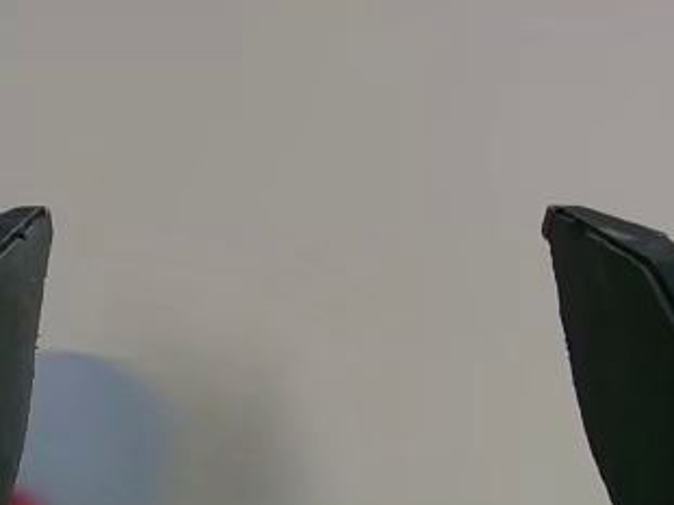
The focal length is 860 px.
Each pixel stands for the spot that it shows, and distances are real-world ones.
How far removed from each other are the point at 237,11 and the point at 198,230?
0.394ft

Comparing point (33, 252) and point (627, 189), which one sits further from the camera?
point (627, 189)

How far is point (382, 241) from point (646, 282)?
149 mm

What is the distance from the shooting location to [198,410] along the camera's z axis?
0.20 metres

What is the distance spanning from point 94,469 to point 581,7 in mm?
283

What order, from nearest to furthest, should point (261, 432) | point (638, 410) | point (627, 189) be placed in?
point (638, 410) → point (261, 432) → point (627, 189)

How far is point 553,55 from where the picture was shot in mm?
335

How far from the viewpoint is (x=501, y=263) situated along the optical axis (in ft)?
0.83

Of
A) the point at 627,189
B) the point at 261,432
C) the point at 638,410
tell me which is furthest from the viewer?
the point at 627,189

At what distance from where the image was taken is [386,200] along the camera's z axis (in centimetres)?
26.1

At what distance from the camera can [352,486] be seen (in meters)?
0.19

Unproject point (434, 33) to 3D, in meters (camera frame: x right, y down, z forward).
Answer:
(0.037, -0.085, 0.333)

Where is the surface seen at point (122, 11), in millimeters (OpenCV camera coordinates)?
(-81, -91, 309)

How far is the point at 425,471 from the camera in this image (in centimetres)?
20.1

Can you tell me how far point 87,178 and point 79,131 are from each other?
23mm

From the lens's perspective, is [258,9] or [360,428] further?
[258,9]

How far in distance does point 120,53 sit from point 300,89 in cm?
6.5

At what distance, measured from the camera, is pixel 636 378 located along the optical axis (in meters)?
0.10

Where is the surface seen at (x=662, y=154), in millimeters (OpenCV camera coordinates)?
(109, -34, 302)

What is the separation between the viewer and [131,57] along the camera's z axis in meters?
0.29

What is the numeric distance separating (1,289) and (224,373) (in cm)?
10.7

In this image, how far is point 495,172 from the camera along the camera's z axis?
0.918 ft
